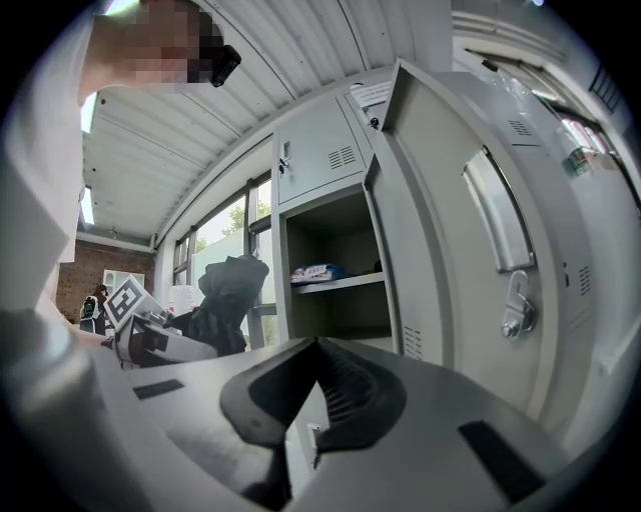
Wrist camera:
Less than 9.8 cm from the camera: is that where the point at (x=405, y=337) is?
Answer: no
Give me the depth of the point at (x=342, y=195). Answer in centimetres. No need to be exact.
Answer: 36
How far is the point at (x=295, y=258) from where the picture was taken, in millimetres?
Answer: 461
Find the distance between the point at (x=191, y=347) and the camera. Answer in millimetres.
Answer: 120
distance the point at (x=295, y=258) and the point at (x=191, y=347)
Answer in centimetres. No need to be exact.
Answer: 36
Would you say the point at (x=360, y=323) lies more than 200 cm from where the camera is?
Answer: no
